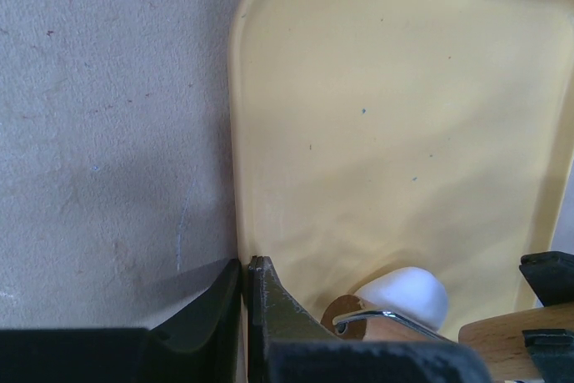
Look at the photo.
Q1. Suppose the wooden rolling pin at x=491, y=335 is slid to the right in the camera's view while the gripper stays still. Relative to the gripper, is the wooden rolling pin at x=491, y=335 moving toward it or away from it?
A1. away from it

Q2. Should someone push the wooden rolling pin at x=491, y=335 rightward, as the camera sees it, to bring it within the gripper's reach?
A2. no

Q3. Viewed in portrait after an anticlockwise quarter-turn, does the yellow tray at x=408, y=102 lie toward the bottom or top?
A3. top

